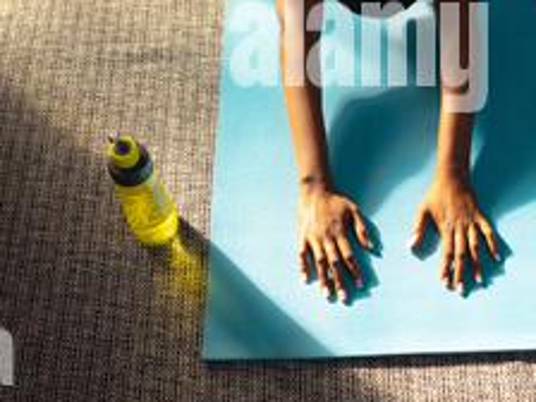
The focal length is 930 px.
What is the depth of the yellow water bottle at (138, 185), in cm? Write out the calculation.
Edge pixels: (112, 136), (167, 247)
True size ≈ 18.7 cm
Apparent size = √((167 − 112)² + (247 − 136)²) = 124 px
Distance = focal length × true size / apparent size = 930 × 18.7 / 124 = 140.2 cm
